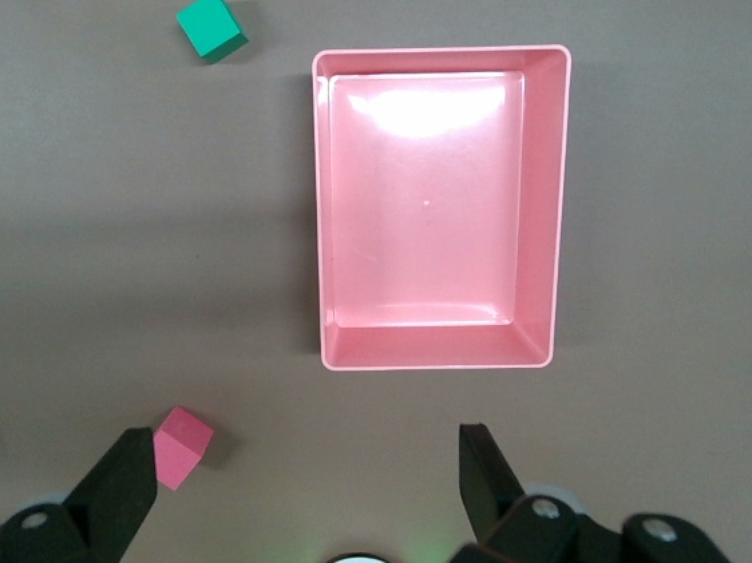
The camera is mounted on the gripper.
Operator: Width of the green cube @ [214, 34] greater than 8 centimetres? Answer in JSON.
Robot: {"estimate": false}
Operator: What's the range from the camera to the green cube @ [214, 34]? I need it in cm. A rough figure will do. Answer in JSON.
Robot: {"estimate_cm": 52}
